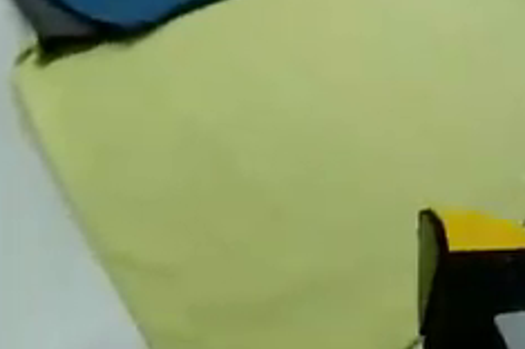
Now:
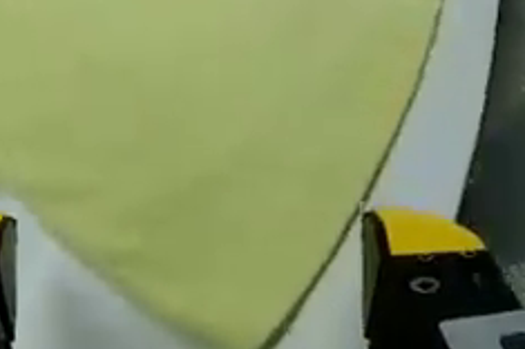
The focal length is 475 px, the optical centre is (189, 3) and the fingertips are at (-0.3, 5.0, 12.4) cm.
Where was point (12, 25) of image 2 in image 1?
[154, 107]
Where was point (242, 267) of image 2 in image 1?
out of view
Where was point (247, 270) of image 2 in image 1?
out of view
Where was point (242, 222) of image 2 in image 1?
[291, 343]
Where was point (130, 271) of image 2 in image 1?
out of view
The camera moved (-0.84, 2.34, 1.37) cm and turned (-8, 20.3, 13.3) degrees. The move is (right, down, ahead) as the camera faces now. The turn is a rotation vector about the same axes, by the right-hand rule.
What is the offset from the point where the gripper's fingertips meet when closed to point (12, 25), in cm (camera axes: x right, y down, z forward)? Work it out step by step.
Match in image 1: (154, 107)
Lens distortion: small
With the camera's turn undone = (154, 107) rotated by (8, -20.3, -13.3) degrees = (-3, 71)
Parallax in y = 71 - 25 = 46 px
Pixels from centre = 71 - 3 = 68 px
Depth = (focal length * move down - pixels from centre * move ahead) / parallax = (475 * 2.34 - 68 * 1.37) / 46 = (1111.5 - 93.16) / 46 = 1018.34 / 46 = 22.1 cm
Right of the camera ~ -8.7 cm
Down from the camera ~ 1.1 cm
From the fingertips = (right, down, depth) - fingertips = (-8.7, 1.1, 22.1) - (-0.3, 5.0, 12.4) = (-8.4, -3.9, 9.7) cm
Between the fingers? no
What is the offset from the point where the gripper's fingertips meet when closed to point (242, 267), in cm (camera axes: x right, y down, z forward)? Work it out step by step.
Match in image 1: out of view, so can't triangulate
Estimated depth ~ 13.1 cm
Right of the camera ~ 1.6 cm
Down from the camera ~ 8.2 cm
From the fingertips = (right, down, depth) - fingertips = (1.6, 8.2, 13.1) - (-0.3, 5.0, 12.4) = (1.9, 3.2, 0.7) cm
Between the fingers? no
